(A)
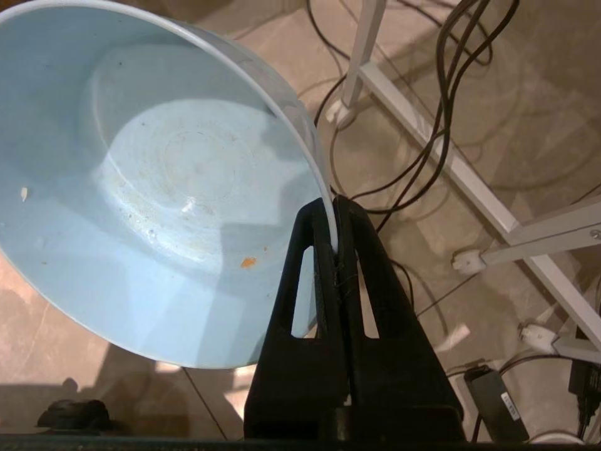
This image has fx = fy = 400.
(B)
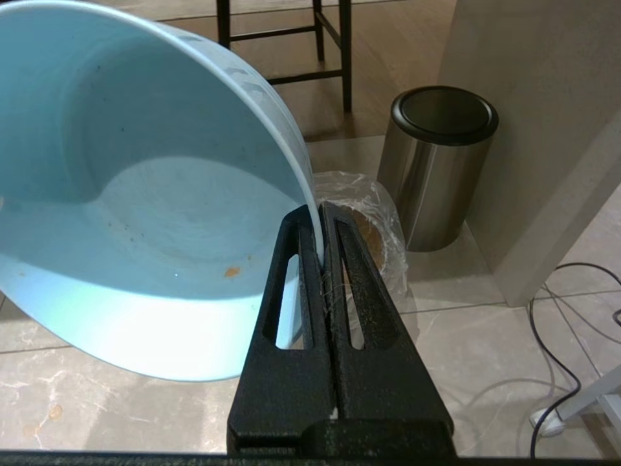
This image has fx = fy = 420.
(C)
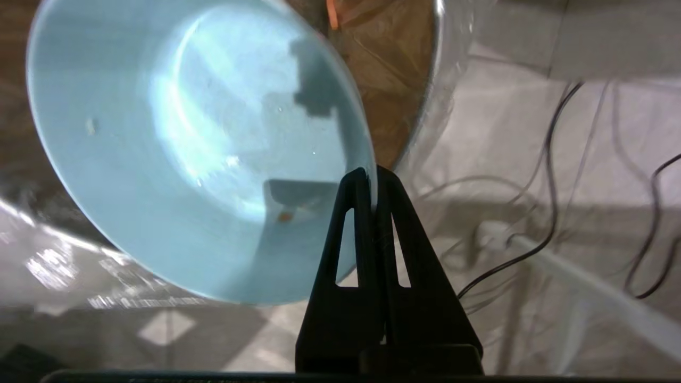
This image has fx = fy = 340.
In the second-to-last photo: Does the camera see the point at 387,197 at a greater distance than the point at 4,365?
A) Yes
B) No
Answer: B
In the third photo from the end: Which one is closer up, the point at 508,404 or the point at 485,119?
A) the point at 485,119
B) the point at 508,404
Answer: B
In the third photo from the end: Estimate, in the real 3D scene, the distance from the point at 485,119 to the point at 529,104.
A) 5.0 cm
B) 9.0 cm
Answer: B
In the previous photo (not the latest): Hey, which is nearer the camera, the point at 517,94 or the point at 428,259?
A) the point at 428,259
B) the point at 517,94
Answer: B
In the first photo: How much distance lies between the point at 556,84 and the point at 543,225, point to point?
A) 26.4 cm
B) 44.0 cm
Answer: B
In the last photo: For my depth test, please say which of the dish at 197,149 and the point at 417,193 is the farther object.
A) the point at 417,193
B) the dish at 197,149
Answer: A
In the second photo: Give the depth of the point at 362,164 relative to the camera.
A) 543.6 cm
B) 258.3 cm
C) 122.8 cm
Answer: C
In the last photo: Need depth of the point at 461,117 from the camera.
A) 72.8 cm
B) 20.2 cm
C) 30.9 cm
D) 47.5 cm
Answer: D
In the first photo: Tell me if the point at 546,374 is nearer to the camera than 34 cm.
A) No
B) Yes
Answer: A
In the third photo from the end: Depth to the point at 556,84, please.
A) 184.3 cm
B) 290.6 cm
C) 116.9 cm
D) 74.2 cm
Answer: D
